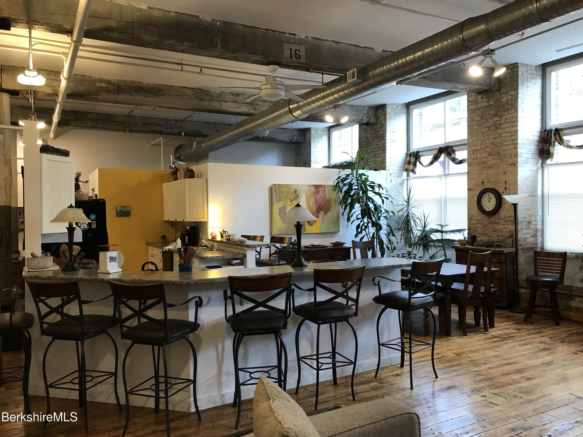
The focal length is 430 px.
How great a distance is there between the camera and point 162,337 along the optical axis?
9.97 ft

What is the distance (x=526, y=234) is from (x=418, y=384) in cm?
423

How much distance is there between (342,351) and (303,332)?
481 mm

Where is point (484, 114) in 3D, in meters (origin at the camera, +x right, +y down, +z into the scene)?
(3.35, -1.81, 7.44)

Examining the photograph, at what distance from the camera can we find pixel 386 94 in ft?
28.9

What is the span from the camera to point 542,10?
11.1ft

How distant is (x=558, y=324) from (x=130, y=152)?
10311 mm

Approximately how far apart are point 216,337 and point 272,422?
2357 mm

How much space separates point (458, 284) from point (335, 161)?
21.1 ft

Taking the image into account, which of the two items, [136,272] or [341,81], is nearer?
[136,272]

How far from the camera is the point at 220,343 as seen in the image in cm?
364

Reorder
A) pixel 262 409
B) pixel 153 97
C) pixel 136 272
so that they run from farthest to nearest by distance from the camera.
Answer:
pixel 153 97 → pixel 136 272 → pixel 262 409

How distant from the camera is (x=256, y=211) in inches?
328

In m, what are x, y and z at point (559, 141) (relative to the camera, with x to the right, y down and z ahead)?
(4.26, -1.22, 6.80)

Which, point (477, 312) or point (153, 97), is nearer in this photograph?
point (477, 312)

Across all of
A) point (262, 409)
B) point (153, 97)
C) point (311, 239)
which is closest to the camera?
point (262, 409)

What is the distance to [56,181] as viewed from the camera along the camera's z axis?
4598mm

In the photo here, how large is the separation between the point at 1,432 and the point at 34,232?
1.88m

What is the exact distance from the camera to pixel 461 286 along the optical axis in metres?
6.02

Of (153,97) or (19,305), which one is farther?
(153,97)

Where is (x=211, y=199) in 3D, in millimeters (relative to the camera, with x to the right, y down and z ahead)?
(-1486, -356, 7973)

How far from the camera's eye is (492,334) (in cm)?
557

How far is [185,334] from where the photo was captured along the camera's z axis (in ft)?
10.4
